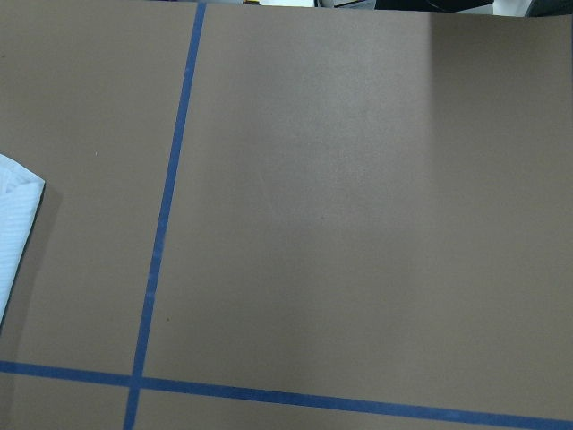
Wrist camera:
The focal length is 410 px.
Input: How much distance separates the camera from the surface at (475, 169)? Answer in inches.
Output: 15.9 in
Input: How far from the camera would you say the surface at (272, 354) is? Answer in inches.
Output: 14.7 in
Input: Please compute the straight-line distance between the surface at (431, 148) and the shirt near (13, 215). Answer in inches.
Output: 16.5 in
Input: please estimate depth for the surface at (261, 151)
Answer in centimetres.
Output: 42.0 cm
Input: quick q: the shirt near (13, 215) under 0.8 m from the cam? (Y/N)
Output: Y
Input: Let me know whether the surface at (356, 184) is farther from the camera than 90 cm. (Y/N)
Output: N
